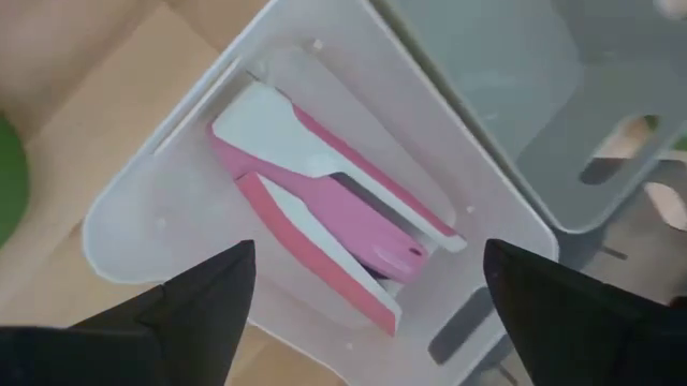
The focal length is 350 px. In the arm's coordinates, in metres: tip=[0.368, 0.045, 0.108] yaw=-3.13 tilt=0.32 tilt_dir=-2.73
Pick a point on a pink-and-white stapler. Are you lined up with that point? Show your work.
Pink-and-white stapler: pixel (334, 214)
Going straight down, the gripper lands at: (315, 195)
Offset right in the picture ~ 0.011 m
Offset up in the picture ~ -0.012 m
Picture right, in the arm's axes = (cos(yaw), sin(yaw)) = (cos(-3.13), sin(-3.13)) = (-1.000, -0.012)
Picture up, in the arm's axes = (-sin(yaw), cos(yaw)) = (0.012, -1.000)
Move = offset right * picture right + offset up * picture up = 0.011 * (-1.000, -0.012) + (-0.012) * (0.012, -1.000) = (-0.011, 0.012) m
New position = tip + move = (0.368, 0.045) + (-0.011, 0.012) = (0.357, 0.057) m
Length of the move = sqrt((-0.011)**2 + 0.012**2) = 0.016 m
Lined up (within 0.02 m)? 0.016 < 0.02, so yes
